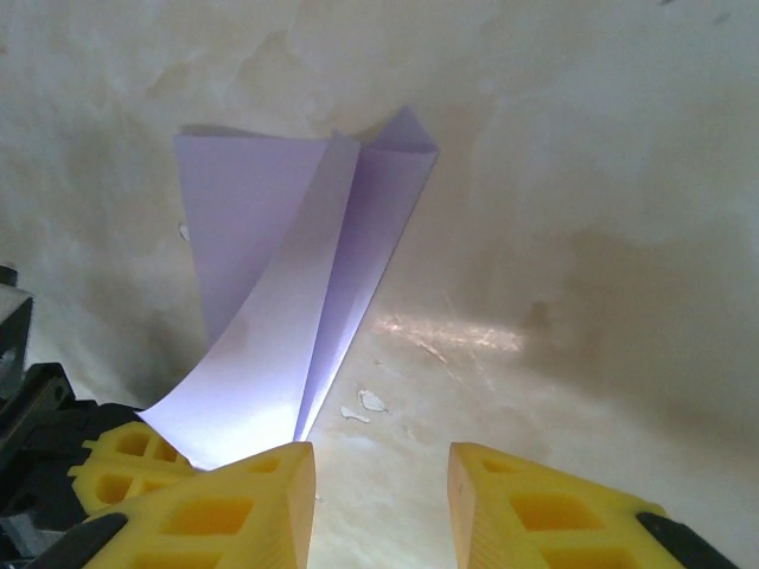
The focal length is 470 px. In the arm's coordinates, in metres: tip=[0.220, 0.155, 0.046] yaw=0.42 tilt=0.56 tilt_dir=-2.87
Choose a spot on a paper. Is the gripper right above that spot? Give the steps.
Paper: at (297, 222)
Where the gripper would land: (453, 382)
Error right in the image ≈ -0.047 m
Error up in the image ≈ 0.037 m
Image right, in the arm's axes = (cos(yaw), sin(yaw)) = (cos(0.42), sin(0.42)) = (0.913, 0.408)
Image up, in the arm's axes = (-sin(yaw), cos(yaw)) = (-0.408, 0.913)
Move = error right · image right + error up · image up = -0.047 · (0.913, 0.408) + 0.037 · (-0.408, 0.913) = (-0.058, 0.015) m
New position = tip + move = (0.220, 0.155) + (-0.058, 0.015) = (0.162, 0.170) m
Length of the move = √((-0.058)² + 0.015²) = 0.060 m
Lined up (within 0.02 m)? 0.060 ≥ 0.02, so no
